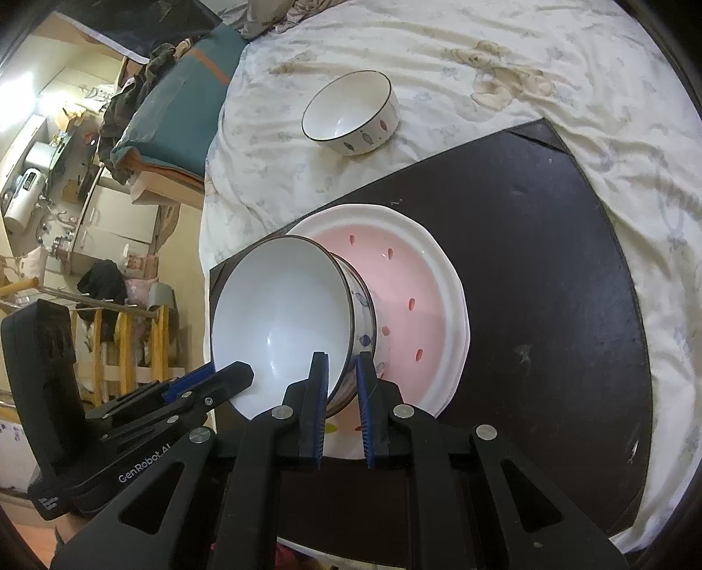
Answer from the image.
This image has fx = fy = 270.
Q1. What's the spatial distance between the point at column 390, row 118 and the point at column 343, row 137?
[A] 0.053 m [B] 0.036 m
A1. [A] 0.053 m

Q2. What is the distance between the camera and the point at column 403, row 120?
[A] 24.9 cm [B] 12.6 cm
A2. [A] 24.9 cm

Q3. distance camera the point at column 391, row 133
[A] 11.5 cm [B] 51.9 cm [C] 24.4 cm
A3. [C] 24.4 cm

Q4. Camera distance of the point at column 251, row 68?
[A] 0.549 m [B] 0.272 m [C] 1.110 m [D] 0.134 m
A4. [A] 0.549 m

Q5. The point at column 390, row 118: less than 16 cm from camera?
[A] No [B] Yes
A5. [A] No

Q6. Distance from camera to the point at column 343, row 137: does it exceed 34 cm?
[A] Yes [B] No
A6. [B] No

